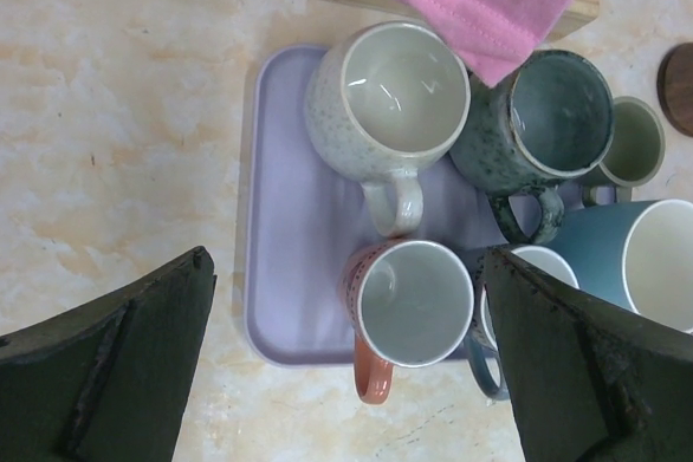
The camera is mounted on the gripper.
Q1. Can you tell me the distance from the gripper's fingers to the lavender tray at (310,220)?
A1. 17.8 centimeters

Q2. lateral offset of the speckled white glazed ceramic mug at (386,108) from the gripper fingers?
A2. 2.6 centimeters to the right

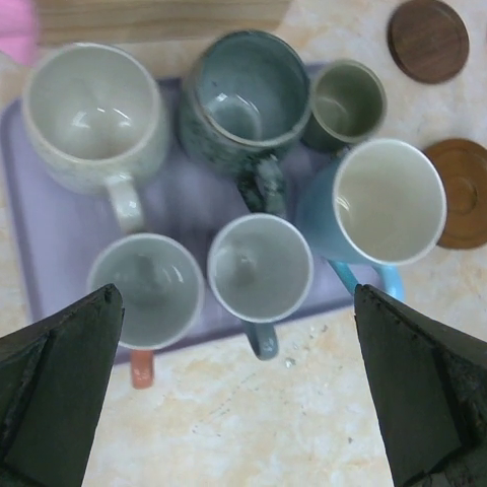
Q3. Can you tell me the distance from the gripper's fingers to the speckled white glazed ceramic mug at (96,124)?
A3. 23.1 centimeters

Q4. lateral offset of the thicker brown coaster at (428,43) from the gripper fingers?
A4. 18.7 centimeters to the right

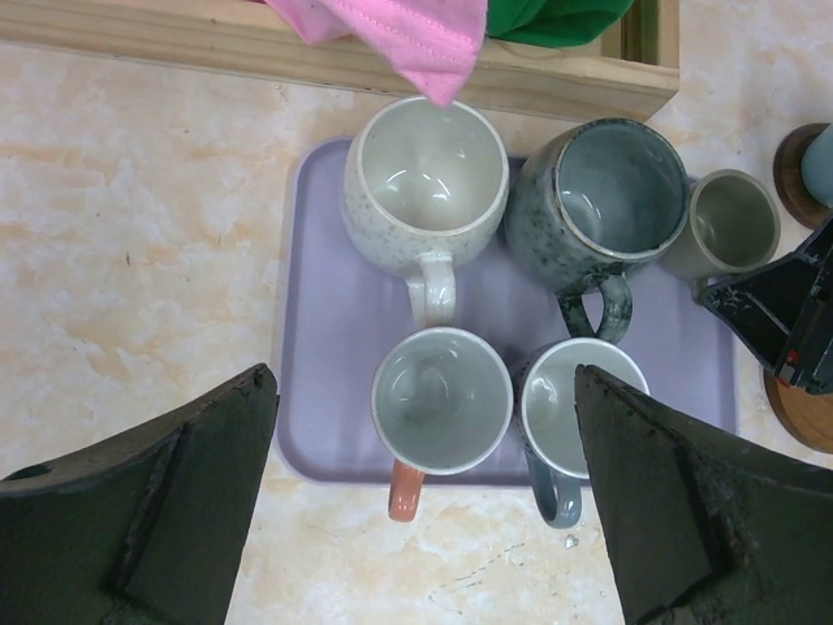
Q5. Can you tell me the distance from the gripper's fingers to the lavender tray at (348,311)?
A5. 18.6 centimeters

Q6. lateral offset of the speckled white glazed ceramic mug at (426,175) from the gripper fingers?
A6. 0.1 centimeters to the left

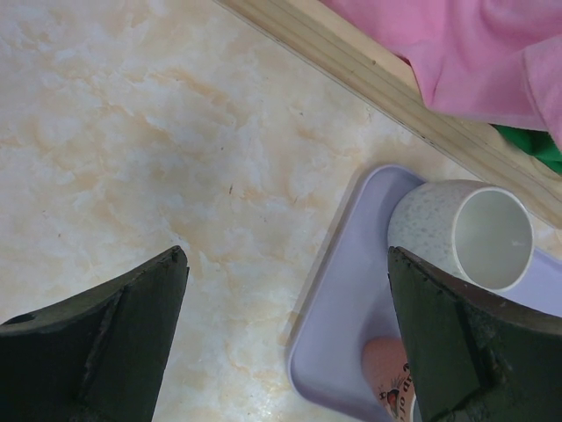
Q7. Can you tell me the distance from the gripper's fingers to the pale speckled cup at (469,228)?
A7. 22.3 centimeters

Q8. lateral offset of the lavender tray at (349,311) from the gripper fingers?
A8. 5.6 centimeters to the right

